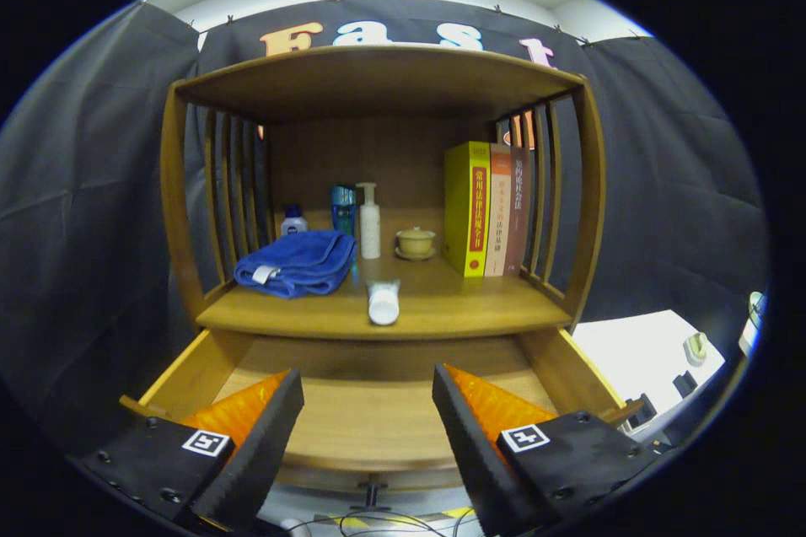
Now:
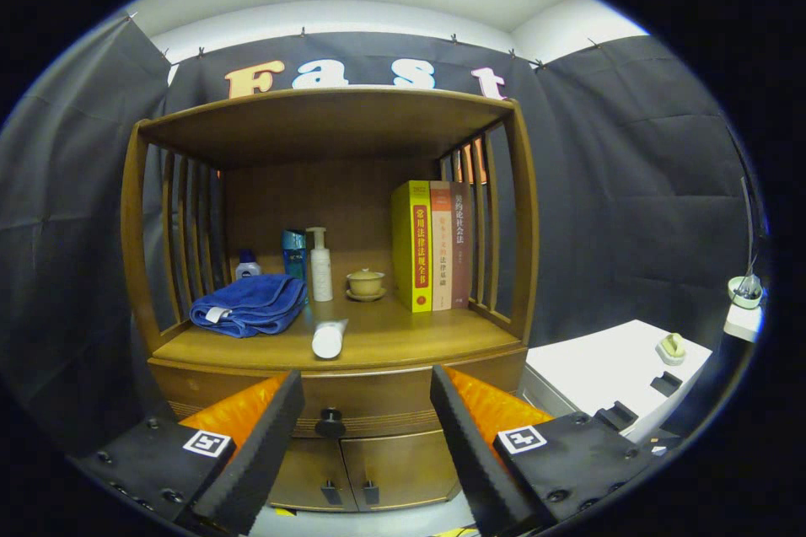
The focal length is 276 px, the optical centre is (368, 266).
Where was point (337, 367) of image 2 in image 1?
[392, 334]
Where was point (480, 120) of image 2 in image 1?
[546, 89]
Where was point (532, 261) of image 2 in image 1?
[592, 239]
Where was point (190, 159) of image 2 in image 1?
[232, 116]
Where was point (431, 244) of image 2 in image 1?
[488, 208]
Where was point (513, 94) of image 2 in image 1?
[564, 67]
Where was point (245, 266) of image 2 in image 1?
[291, 221]
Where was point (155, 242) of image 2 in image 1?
[197, 199]
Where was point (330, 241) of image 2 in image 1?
[380, 197]
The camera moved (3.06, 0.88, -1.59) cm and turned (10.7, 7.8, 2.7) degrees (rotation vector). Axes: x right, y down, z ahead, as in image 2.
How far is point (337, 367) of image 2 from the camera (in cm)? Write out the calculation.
Match in image 1: (392, 334)
Lens distortion: too large to triangulate
Estimated depth ≈ 33.0 cm
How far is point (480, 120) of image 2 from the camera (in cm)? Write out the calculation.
Match in image 1: (546, 89)
Lens distortion: too large to triangulate
Estimated depth ≈ 39.7 cm
